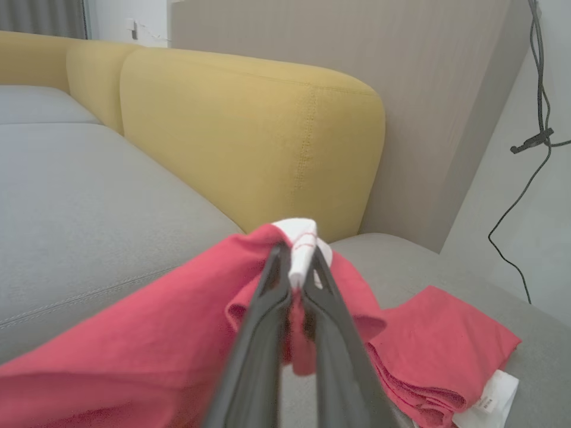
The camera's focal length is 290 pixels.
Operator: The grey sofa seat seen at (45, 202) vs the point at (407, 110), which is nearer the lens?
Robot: grey sofa seat seen at (45, 202)
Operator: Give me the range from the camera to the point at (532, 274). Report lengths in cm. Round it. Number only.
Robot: 74
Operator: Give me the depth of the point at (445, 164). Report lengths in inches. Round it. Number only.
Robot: 26
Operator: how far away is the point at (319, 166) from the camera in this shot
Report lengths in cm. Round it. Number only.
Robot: 60
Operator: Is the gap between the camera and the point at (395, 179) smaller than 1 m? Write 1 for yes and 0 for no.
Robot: 1
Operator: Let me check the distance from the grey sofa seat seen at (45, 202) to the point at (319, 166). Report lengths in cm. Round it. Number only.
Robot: 55
